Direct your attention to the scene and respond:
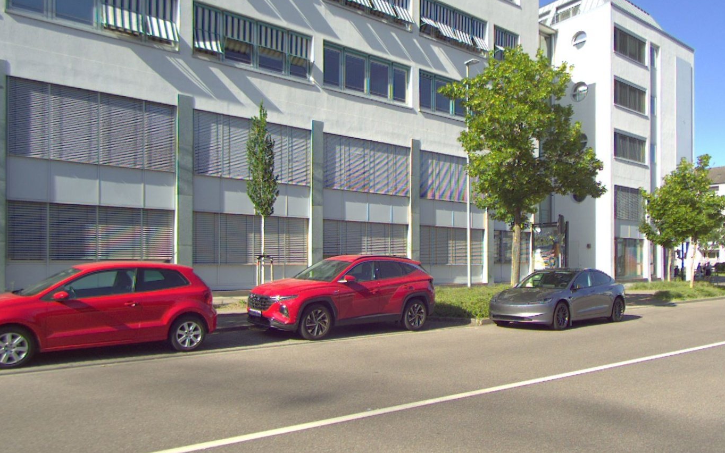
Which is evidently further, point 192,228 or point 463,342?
point 192,228

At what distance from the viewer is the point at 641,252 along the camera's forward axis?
38.3m

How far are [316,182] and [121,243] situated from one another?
7.78 meters

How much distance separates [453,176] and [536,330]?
16.1 meters

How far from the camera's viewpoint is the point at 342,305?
35.1ft

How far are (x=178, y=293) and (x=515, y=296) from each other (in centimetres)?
754

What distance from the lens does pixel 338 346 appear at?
9.23m

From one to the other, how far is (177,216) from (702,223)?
23.5 meters

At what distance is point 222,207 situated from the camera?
64.3 ft

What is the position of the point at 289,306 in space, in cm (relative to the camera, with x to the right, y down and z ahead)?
(-139, 148, 998)

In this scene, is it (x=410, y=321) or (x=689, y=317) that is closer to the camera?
(x=410, y=321)

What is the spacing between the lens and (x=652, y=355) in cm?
812

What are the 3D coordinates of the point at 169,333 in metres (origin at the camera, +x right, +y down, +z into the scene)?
(-3.17, 1.68, 8.61)

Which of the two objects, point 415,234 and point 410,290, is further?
point 415,234

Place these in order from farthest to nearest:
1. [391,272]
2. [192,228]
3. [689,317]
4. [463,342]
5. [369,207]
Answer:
[369,207] → [192,228] → [689,317] → [391,272] → [463,342]

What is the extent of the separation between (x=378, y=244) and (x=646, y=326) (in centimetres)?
1343

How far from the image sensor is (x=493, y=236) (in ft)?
96.2

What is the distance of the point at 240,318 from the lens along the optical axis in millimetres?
12123

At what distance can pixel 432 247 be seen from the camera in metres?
26.1

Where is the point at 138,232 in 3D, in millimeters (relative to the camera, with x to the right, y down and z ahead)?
(-7578, 222, 17986)

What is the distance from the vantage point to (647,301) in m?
20.6

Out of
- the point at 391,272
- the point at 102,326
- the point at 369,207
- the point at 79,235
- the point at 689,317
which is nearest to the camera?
the point at 102,326

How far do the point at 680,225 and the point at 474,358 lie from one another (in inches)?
866
